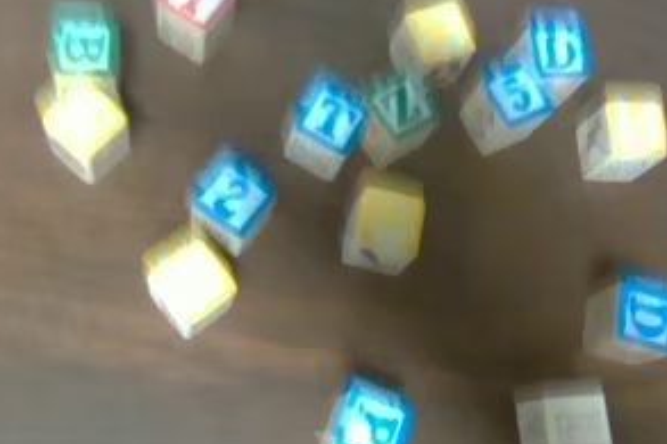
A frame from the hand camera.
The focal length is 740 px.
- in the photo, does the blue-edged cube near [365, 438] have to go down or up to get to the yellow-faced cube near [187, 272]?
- up
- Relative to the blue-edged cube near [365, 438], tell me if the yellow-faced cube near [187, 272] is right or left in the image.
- left
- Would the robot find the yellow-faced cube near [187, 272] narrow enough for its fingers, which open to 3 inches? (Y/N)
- Y
